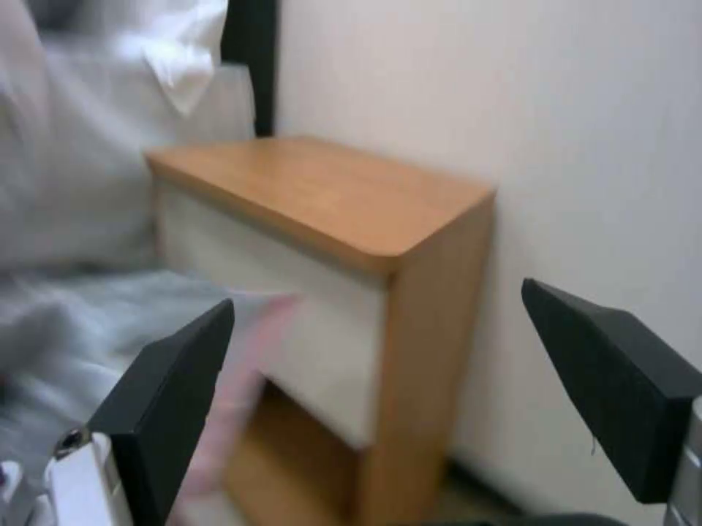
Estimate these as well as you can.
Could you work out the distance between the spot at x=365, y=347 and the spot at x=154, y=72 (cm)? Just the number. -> 45.9
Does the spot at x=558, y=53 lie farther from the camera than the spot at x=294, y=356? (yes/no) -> yes
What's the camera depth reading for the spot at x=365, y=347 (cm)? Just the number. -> 33.7
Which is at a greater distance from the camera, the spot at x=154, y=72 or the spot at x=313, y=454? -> spot at x=313, y=454
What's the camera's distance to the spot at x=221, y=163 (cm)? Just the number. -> 46.4
